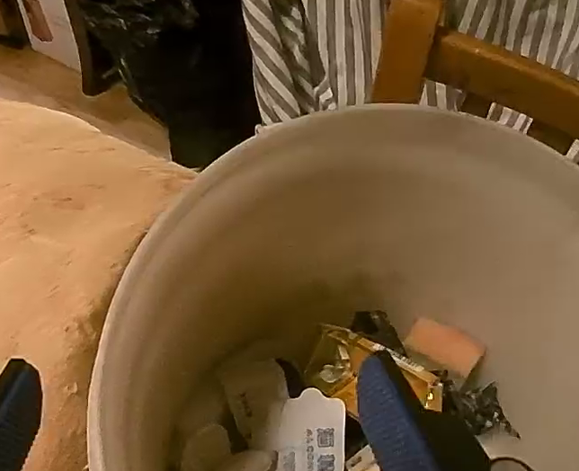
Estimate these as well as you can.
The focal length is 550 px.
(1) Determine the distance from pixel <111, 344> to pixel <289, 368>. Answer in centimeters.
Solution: 19.4 centimeters
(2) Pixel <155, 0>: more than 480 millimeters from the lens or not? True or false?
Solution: True
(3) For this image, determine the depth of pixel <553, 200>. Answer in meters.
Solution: 0.264 meters
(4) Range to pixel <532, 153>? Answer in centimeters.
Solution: 25.7 centimeters
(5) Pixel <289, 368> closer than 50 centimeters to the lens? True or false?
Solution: True
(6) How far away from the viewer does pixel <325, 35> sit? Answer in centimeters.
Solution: 67.0 centimeters
